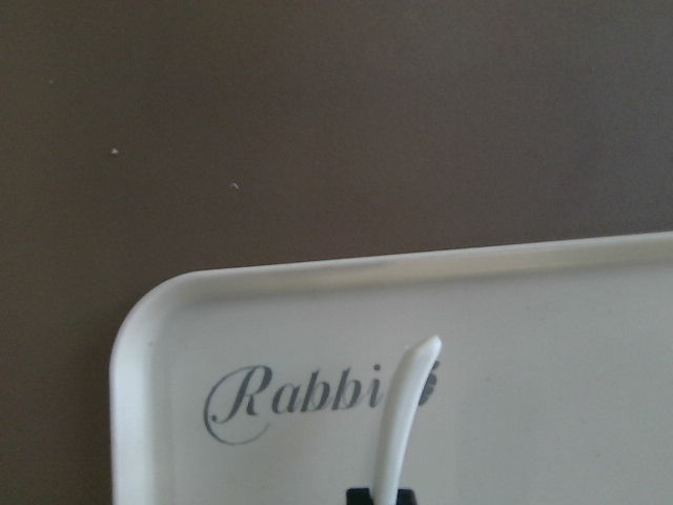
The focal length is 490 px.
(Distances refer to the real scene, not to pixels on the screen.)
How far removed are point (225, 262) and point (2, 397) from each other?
10.1 centimetres

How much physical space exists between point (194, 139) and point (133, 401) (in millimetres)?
103

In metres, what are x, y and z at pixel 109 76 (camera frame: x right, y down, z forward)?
(-0.095, -0.073, 0.202)

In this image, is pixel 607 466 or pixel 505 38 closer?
pixel 607 466

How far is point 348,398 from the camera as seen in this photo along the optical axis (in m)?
0.177

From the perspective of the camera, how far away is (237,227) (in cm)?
19.1

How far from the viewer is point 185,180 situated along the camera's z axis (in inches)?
7.65

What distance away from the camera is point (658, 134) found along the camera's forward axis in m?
0.184

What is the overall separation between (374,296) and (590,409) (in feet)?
0.280

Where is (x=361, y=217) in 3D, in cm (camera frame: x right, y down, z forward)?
(0.9, -1.3, 18.8)

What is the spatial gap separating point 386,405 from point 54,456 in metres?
0.128

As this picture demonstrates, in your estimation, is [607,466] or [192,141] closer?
[607,466]

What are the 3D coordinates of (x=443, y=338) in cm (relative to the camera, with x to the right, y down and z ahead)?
(3.8, 3.2, 17.7)

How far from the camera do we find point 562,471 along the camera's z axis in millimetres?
169

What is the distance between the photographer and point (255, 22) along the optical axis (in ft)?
0.659

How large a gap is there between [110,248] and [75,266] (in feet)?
0.052

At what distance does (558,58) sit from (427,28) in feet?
0.173

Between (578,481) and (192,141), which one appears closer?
(578,481)

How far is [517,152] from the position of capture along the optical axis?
0.187 meters

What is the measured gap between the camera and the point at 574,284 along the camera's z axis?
0.176m

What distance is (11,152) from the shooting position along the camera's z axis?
0.660 ft
